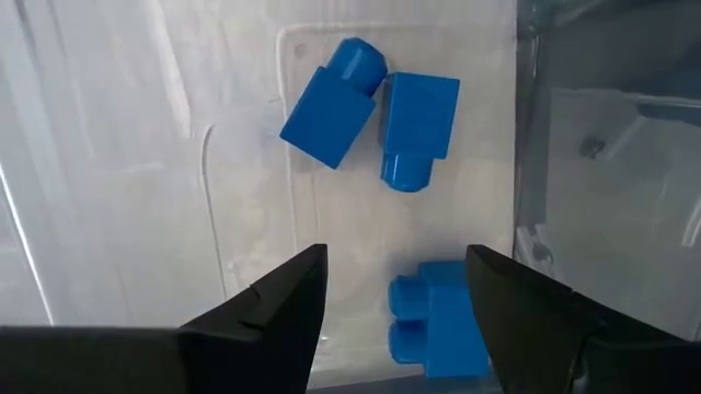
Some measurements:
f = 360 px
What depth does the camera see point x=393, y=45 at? 0.191 m.
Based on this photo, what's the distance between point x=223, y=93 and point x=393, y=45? 0.096 m.
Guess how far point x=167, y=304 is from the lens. 0.230 m.
